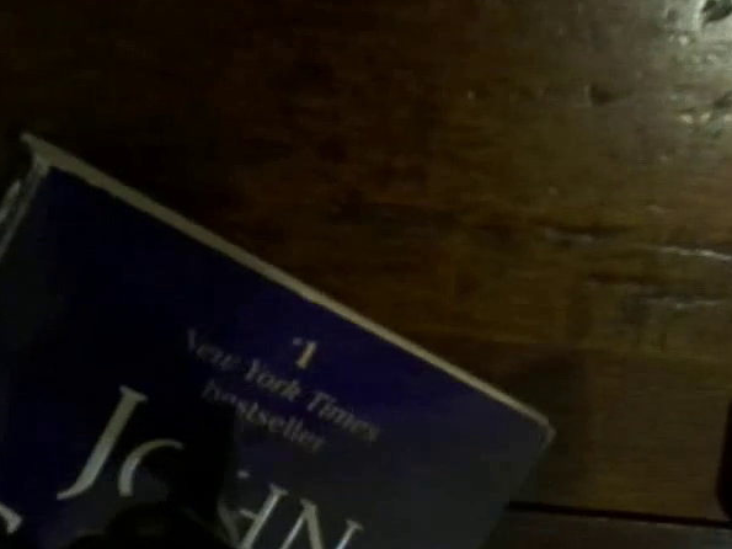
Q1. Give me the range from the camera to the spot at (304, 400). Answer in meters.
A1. 0.156 m from the camera.

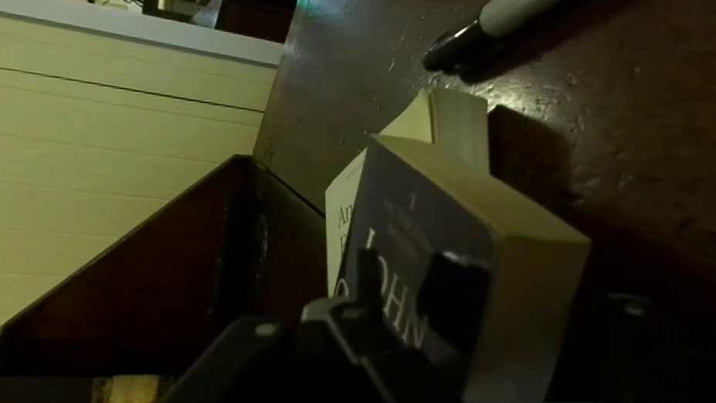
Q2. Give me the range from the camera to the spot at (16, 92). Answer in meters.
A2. 0.963 m from the camera.

